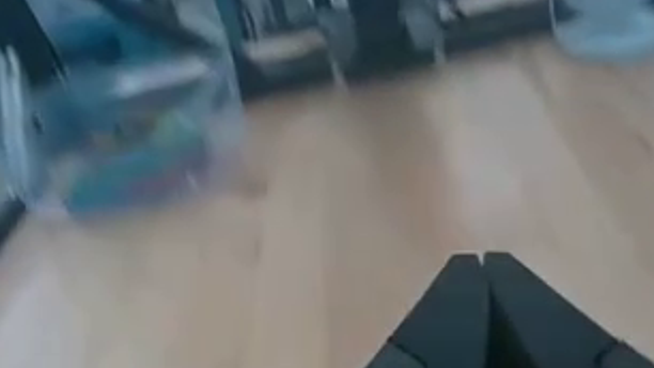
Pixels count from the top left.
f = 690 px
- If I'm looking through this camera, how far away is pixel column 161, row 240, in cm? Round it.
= 55
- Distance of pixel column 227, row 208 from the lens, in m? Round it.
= 0.57
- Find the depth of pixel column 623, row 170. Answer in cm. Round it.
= 47
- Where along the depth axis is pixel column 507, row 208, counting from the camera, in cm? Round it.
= 46
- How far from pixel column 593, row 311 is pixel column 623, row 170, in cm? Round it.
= 15
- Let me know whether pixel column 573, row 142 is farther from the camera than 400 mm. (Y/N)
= Y
